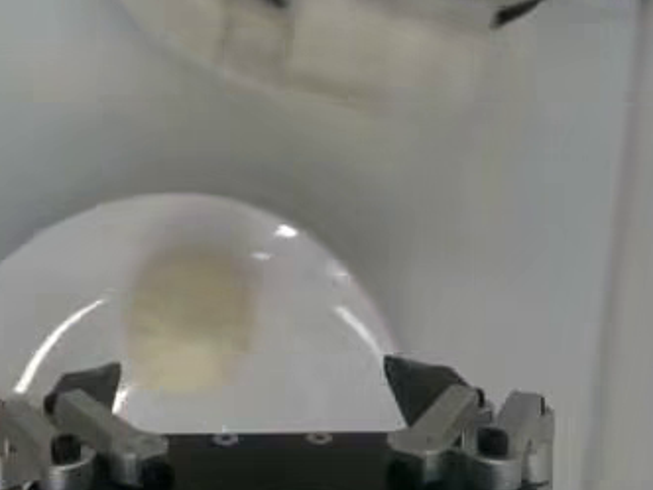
Question: Where along the depth axis is the spot at pixel (467, 111), counting from the camera, in millimetres? Leave out the unit.
Answer: 494

Question: Please report the distance between the lens and the bun @ (187, 317). Use millimetres. Leave out the unit.
Answer: 395

Question: What's the camera's distance to the spot at pixel (437, 34), in millimetres? Leave out the unit.
Answer: 244

Question: Tell me the distance from the camera to the spot at pixel (292, 10). Use millimetres. Leave out the unit.
Answer: 230

Question: what depth is the spot at pixel (128, 479) at
Use millimetres. Leave out the unit.
Answer: 143

Question: Check which of the spot at pixel (305, 134) and the spot at pixel (8, 182) is farther from the camera.
Answer: spot at pixel (305, 134)

Question: Depth to the spot at pixel (278, 286), please. Use millimetres. Leave out the unit.
Answer: 416

Question: Give me the direct distance from the bun @ (187, 317) to the spot at pixel (467, 111). Use millimetres. Leave out the unit.
Answer: 256

